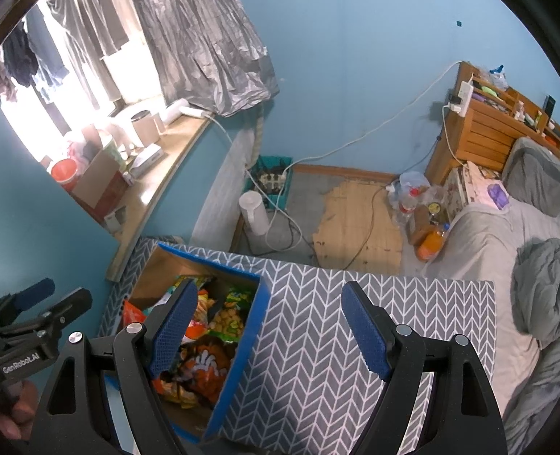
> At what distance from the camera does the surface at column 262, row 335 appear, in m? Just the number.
0.387
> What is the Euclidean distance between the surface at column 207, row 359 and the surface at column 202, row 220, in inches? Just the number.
28.3
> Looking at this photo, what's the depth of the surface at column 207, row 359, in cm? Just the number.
29.6
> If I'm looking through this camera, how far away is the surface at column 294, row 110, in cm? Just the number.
114.4
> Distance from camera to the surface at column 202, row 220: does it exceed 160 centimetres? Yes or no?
no
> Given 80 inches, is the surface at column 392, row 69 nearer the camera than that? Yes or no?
yes
